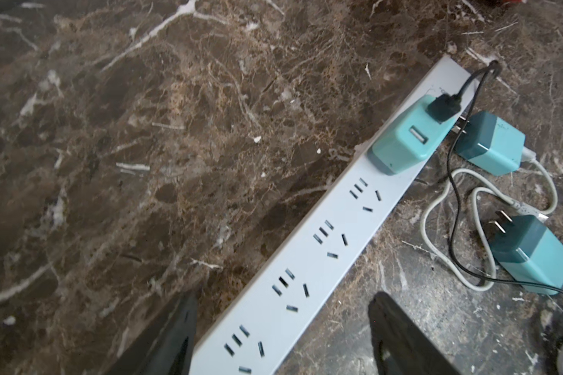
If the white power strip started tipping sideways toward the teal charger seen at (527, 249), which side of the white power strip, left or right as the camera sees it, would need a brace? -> right
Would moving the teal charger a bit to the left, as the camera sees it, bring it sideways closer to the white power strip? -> yes
